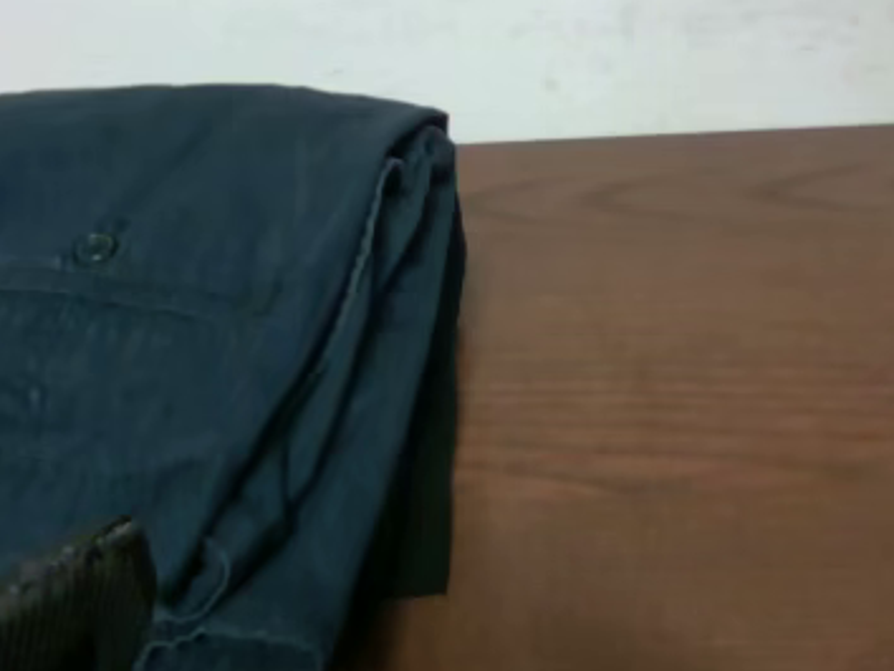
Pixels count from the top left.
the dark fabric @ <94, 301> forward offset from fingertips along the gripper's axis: 0.165 m.
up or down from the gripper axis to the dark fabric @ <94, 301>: Down.
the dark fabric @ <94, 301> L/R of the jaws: Left.
